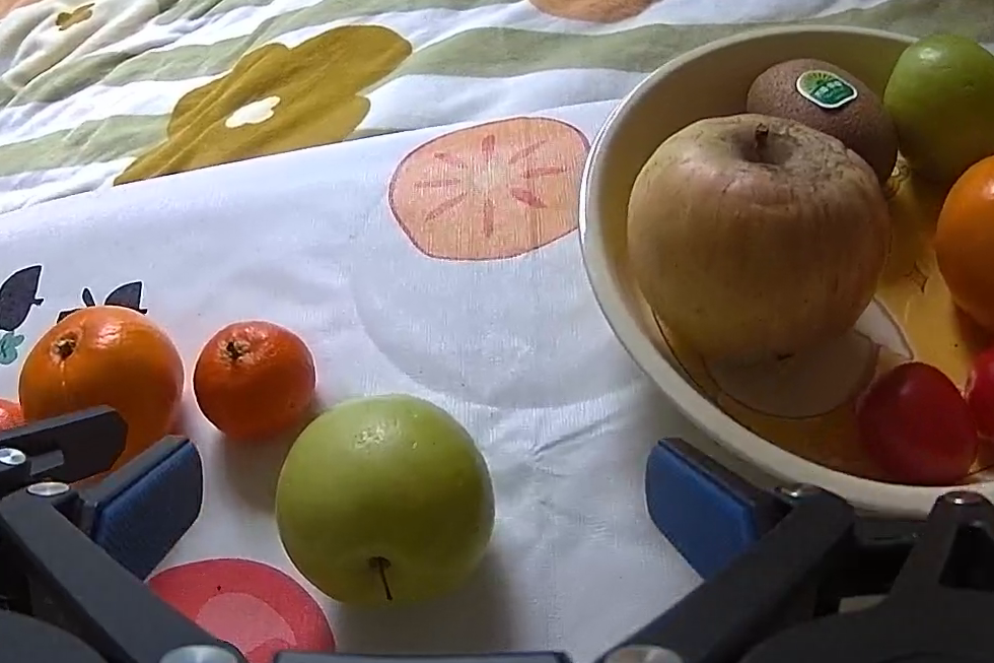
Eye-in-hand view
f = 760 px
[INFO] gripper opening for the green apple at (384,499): 5 cm
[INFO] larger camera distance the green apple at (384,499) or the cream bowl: the cream bowl
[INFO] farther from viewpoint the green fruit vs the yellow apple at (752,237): the green fruit
